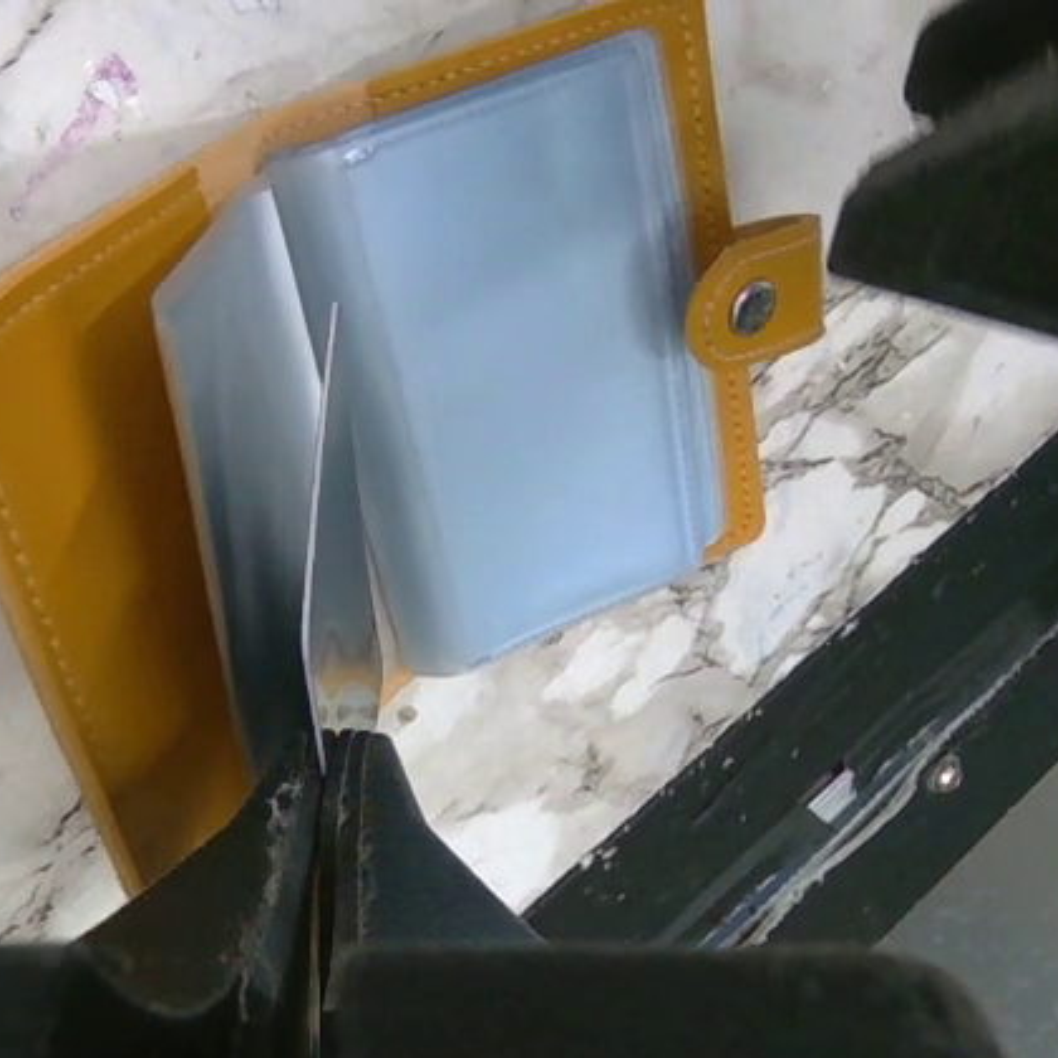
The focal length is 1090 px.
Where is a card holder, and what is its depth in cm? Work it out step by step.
Position in the image: (527, 263)
Edges: (237, 134), (525, 640)
Size in the image = √((525 − 237)² + (640 − 134)²) = 582 px
Physical size ≈ 9.9 cm
Depth = focal length × physical size ÷ size in the image = 1090 × 9.9 ÷ 582 = 18.5 cm
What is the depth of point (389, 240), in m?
0.164
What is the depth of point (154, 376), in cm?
14.5
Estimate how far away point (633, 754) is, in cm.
25.8
